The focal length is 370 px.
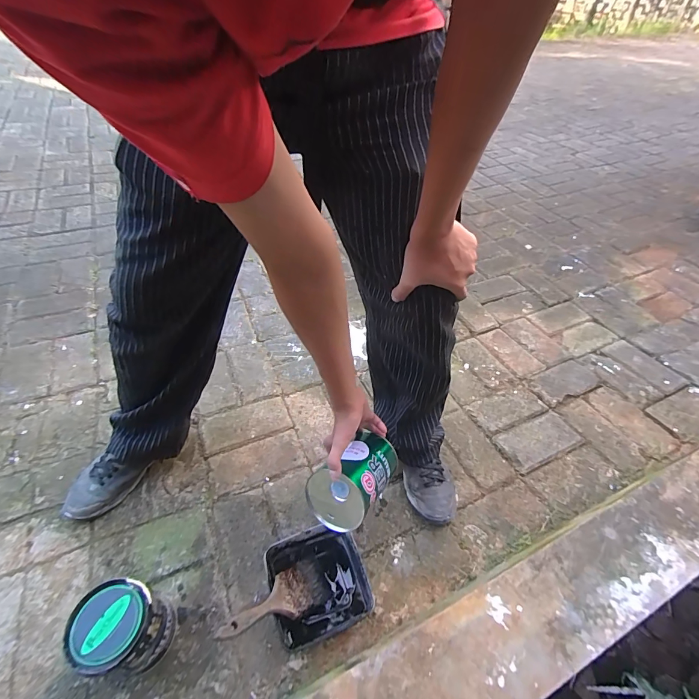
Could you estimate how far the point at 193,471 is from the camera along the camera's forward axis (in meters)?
0.797

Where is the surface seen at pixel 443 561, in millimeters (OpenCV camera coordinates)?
(179, 405, 697)

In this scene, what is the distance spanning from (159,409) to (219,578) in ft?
1.060

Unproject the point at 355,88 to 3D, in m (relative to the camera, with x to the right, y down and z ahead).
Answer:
(0.007, -0.286, 0.400)

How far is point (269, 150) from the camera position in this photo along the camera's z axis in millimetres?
237

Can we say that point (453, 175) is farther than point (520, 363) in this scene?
No

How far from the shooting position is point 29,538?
2.237 ft

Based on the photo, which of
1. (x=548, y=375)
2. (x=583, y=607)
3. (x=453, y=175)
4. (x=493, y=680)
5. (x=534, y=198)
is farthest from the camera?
(x=534, y=198)

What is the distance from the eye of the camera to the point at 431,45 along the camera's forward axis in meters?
0.414

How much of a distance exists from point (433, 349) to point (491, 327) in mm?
736

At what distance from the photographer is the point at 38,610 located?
606 millimetres

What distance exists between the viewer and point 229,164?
8.61 inches

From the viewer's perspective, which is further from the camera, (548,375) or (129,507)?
(548,375)

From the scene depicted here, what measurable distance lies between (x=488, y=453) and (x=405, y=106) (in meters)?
0.739

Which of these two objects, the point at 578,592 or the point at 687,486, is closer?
the point at 578,592

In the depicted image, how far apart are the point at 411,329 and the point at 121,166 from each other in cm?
41.6

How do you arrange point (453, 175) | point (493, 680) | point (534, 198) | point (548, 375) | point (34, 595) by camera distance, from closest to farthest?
1. point (453, 175)
2. point (493, 680)
3. point (34, 595)
4. point (548, 375)
5. point (534, 198)

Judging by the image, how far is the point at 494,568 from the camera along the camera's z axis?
686 millimetres

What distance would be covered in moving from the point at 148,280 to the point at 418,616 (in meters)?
0.692

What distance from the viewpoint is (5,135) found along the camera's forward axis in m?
1.970

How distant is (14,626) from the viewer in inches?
23.29

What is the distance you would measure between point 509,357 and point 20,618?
48.12 inches

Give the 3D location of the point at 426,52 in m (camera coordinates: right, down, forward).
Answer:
(0.087, -0.336, 0.413)
